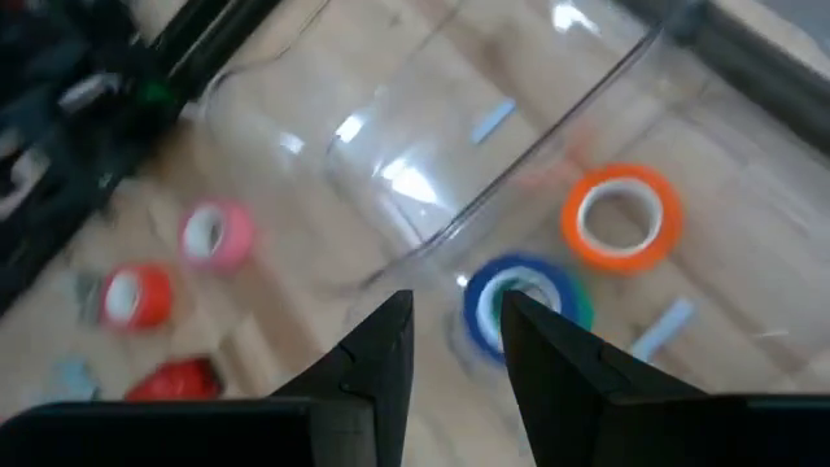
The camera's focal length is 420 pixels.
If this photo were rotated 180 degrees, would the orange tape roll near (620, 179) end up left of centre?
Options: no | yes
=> yes
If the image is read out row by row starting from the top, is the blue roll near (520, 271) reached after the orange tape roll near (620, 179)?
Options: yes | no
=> yes
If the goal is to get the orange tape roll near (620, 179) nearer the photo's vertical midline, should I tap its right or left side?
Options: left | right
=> right
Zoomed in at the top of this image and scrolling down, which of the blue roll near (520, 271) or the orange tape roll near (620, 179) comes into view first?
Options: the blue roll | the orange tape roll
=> the orange tape roll
